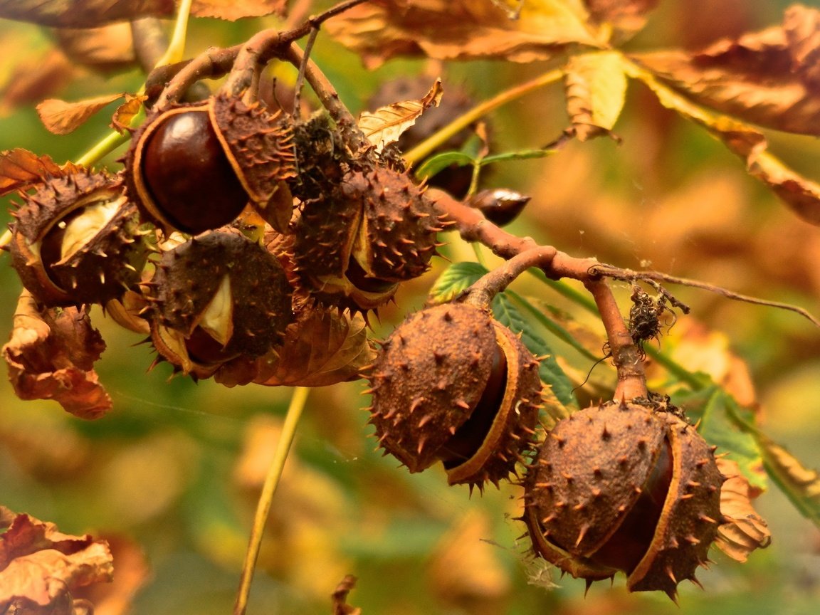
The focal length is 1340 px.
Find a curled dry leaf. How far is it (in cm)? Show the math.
Position in the image: (307, 354)
Opposite edges: (217, 381), (366, 334)
Size in the image = sqrt((366 - 217)**2 + (381 - 334)**2) = 156 px
Physical size ~ 4.9 cm
Depth = focal length * physical size / size in the image = 1340 * 4.9 / 156 = 42.1 cm
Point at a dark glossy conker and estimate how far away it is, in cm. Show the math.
Position in the image: (189, 174)
Opposite edges: (165, 114), (212, 228)
Size in the image = sqrt((212 - 165)**2 + (228 - 114)**2) = 123 px
Physical size ~ 3.1 cm
Depth = focal length * physical size / size in the image = 1340 * 3.1 / 123 = 33.8 cm
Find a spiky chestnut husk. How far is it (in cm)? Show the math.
Position in the image: (624, 497)
Opposite edges: (527, 472), (719, 519)
Size in the image = sqrt((719 - 527)**2 + (519 - 472)**2) = 198 px
Physical size ~ 5.2 cm
Depth = focal length * physical size / size in the image = 1340 * 5.2 / 198 = 35.2 cm
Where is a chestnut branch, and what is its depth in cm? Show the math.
Position in the image: (553, 269)
Opposite edges: (431, 188), (645, 377)
Size in the image = sqrt((645 - 431)**2 + (377 - 188)**2) = 286 px
Physical size ~ 8.1 cm
Depth = focal length * physical size / size in the image = 1340 * 8.1 / 286 = 38.0 cm
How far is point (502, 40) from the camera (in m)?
0.53
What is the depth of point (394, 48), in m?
0.53
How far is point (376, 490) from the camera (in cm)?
57.8
